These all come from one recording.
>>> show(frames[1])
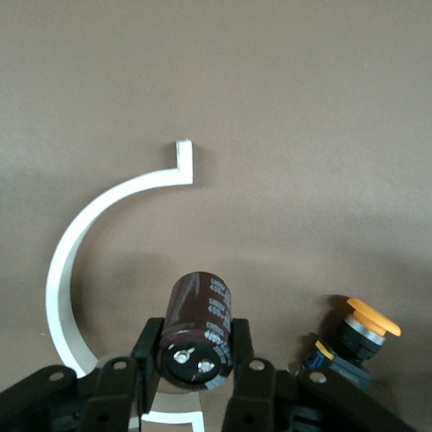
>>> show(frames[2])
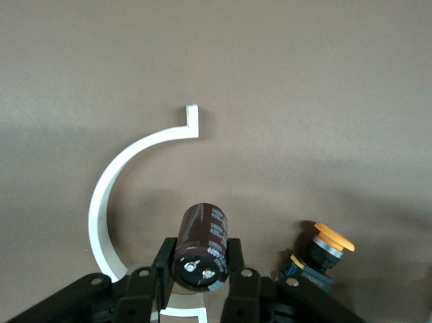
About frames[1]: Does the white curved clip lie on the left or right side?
left

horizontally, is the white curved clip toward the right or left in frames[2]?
left

